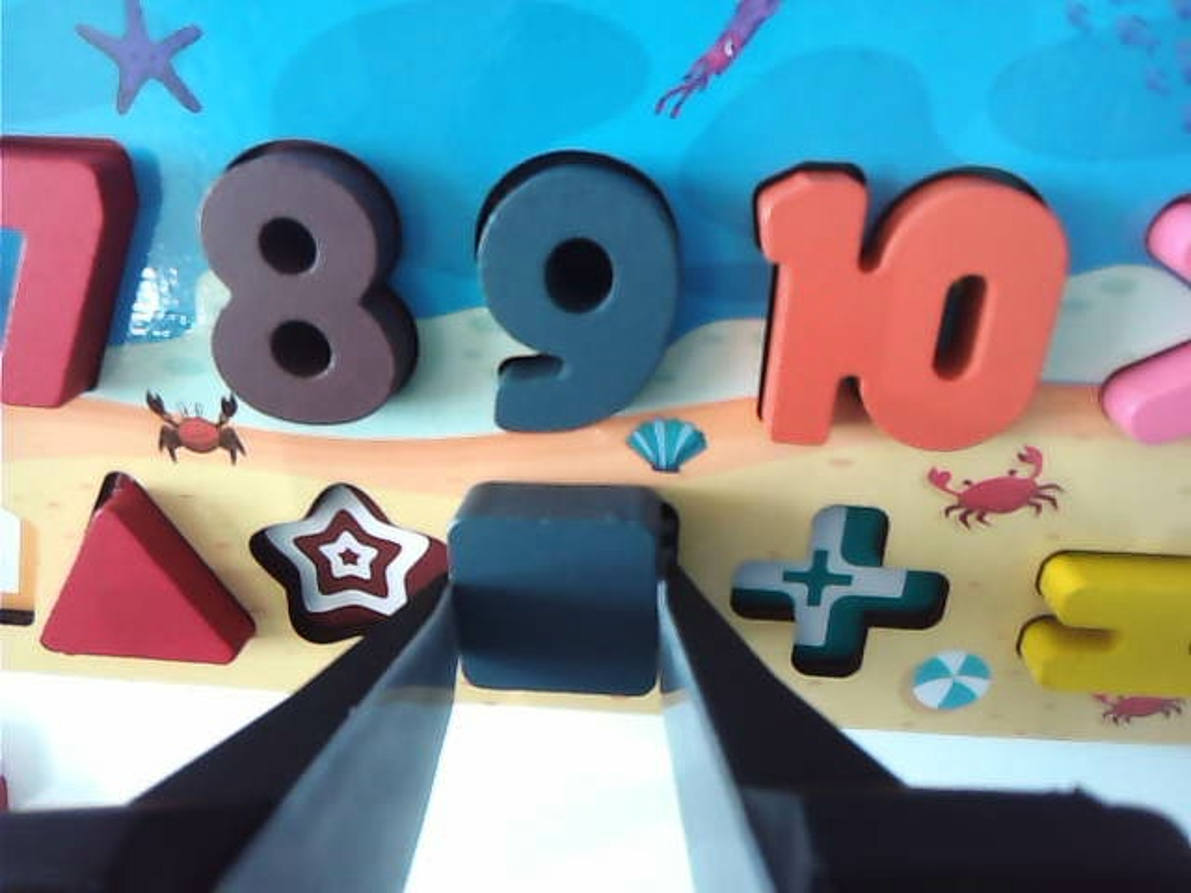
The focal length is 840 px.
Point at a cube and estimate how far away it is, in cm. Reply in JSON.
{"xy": [561, 583], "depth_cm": 12.5}
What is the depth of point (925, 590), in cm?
14.4
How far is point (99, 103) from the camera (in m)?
0.112
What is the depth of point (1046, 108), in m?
0.106
